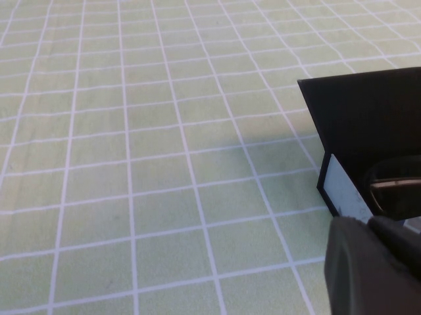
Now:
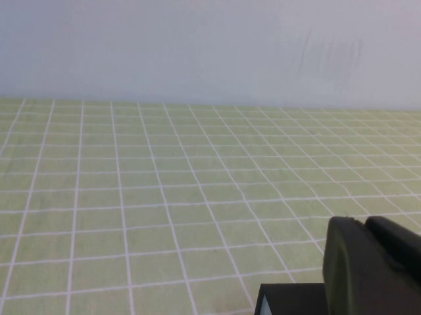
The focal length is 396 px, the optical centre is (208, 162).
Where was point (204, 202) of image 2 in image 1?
[256, 70]
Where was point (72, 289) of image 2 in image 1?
[131, 157]
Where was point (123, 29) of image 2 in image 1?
out of view
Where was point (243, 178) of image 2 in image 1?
[298, 42]
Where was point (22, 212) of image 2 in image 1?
[72, 90]
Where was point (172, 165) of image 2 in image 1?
[217, 35]
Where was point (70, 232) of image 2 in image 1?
[122, 107]
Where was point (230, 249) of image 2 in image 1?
[287, 114]
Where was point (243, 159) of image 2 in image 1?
[296, 23]
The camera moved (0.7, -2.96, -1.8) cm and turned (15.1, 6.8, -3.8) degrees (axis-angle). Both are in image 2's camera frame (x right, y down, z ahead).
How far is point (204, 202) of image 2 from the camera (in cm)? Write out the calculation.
In image 1: (256, 70)
Lens distortion: small
With the camera's turn undone = (256, 70) rotated by (-15.1, -6.8, 3.8) degrees = (210, 178)
Shift in y = 178 - 202 = -24 px
Pixels from centre = 178 - 162 = 16 px
Depth = (focal length * move down - pixels from centre * move ahead) / shift = (396 * (-2.96) - 16 * (-1.8)) / (-24) = (-1172.16 - (-28.8)) / (-24) = -1143.36 / (-24) = 47.6 cm
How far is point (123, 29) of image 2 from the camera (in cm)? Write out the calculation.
In image 1: out of view, so can't triangulate
Depth ~ 67.5 cm
